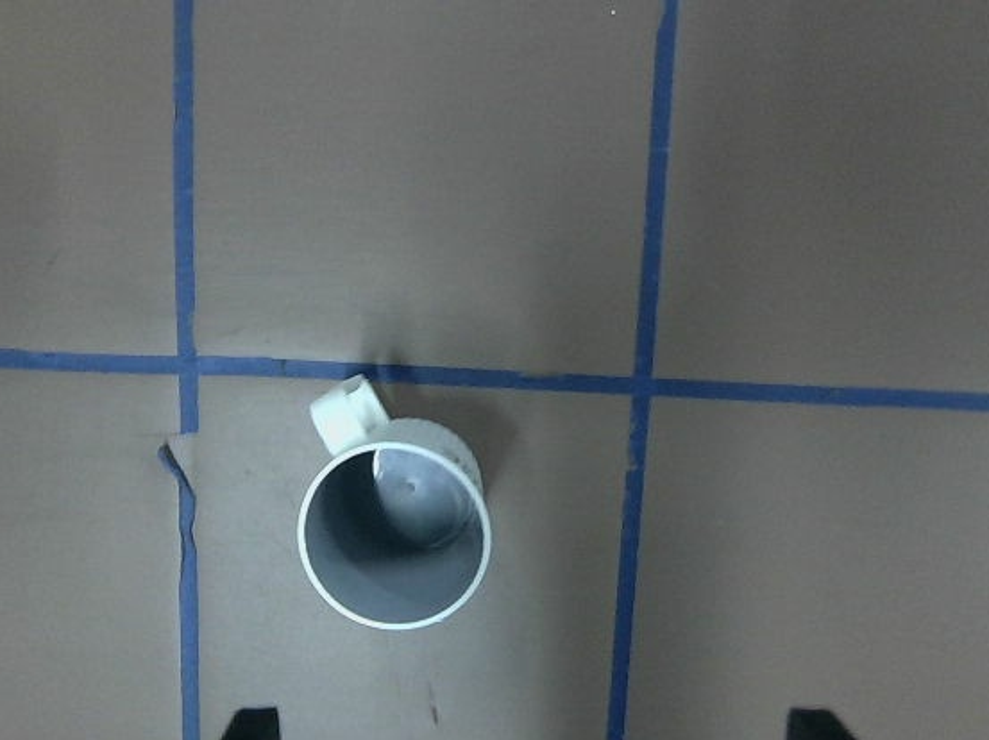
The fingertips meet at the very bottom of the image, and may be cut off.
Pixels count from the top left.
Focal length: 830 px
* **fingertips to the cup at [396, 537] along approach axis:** 28.7 cm
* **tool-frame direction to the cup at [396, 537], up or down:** down
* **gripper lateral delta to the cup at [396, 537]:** 4.9 cm left
